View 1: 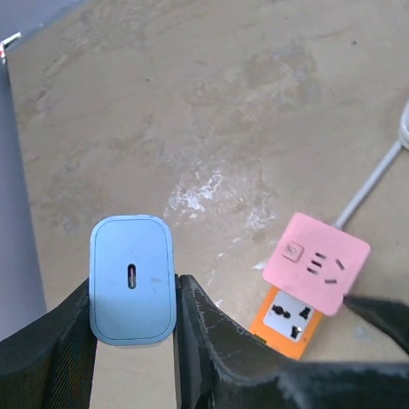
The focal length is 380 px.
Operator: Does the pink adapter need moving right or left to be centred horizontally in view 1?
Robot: left
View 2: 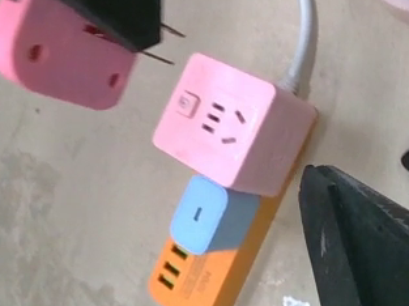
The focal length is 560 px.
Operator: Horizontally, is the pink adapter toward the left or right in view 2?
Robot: left
